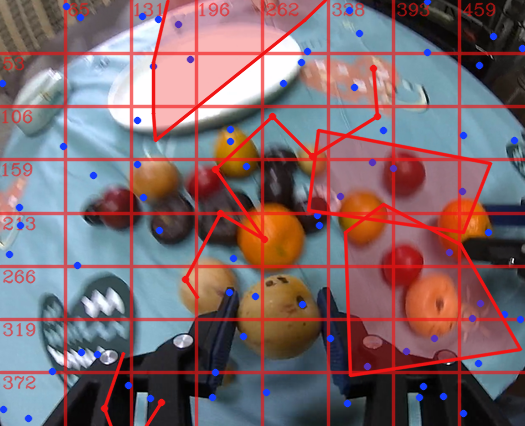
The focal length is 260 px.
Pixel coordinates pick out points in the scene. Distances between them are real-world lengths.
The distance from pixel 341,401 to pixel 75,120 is 49 centimetres.
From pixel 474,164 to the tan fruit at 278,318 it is 28 centimetres.
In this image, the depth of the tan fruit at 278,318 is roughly 9 centimetres.
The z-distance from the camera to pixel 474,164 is 21 centimetres.
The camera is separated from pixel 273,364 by 15 centimetres.
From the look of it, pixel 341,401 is 13 centimetres from the camera.
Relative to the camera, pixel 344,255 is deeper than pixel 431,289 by 4 centimetres.
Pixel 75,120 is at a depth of 31 centimetres.
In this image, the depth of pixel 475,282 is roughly 16 centimetres.
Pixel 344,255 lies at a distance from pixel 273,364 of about 10 centimetres.
